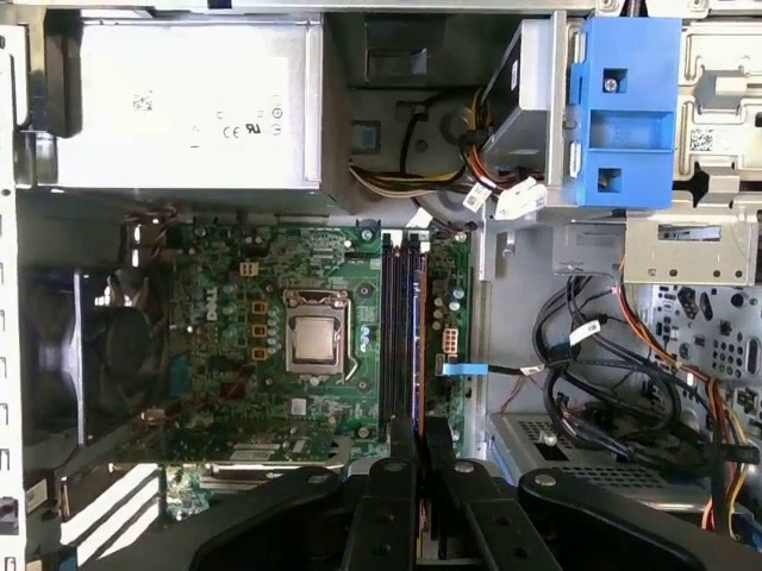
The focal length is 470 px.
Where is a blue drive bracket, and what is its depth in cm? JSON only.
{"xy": [623, 88], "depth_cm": 20.6}
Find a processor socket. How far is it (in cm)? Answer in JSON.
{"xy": [316, 312], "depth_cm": 36.6}
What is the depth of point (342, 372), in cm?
37.0
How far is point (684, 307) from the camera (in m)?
0.336
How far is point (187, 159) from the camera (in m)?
0.224
